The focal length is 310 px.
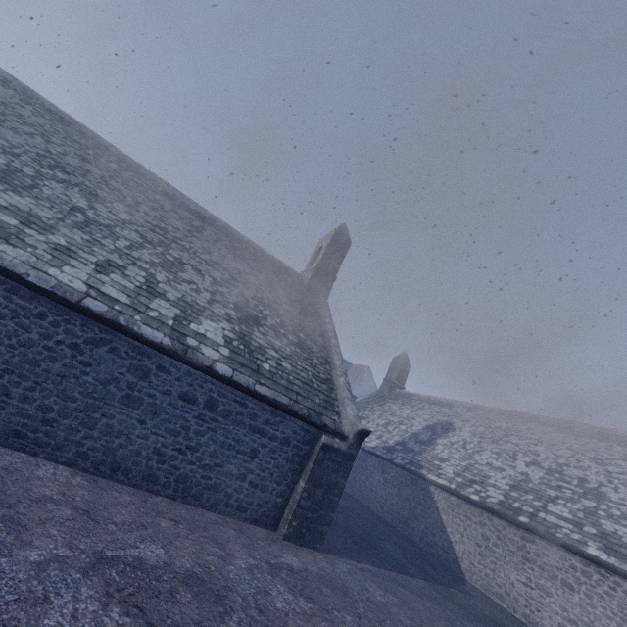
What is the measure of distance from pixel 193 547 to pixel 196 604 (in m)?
1.45

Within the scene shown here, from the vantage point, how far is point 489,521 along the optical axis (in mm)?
12945

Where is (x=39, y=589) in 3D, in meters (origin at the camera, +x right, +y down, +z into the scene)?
(-2.95, 2.97, 3.37)

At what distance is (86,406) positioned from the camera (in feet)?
21.1

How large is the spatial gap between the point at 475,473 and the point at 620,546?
5.62 meters

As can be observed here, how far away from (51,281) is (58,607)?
18.0ft

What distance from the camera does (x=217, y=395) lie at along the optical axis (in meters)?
7.66

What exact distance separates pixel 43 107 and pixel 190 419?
1314cm

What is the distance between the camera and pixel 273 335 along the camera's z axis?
1034 cm

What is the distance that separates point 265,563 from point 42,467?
15.0 ft

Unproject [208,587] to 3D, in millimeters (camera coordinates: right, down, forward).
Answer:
(-1580, 4108, 4703)

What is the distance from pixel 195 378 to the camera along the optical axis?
7457mm

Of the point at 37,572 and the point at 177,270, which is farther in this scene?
the point at 177,270

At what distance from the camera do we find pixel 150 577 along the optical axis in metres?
4.33

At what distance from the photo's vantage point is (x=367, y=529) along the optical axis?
12.9 metres

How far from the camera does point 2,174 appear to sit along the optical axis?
7562mm

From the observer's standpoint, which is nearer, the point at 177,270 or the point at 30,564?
the point at 30,564

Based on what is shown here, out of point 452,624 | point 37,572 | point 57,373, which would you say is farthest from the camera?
point 452,624

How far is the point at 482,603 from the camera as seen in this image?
34.2 feet

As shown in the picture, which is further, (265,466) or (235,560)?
(265,466)

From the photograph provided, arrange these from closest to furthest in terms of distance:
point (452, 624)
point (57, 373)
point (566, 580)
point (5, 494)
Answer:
1. point (5, 494)
2. point (57, 373)
3. point (452, 624)
4. point (566, 580)

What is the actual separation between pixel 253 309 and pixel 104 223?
486 centimetres

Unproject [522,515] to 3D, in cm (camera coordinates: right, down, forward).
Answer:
(815, 788, 1222)
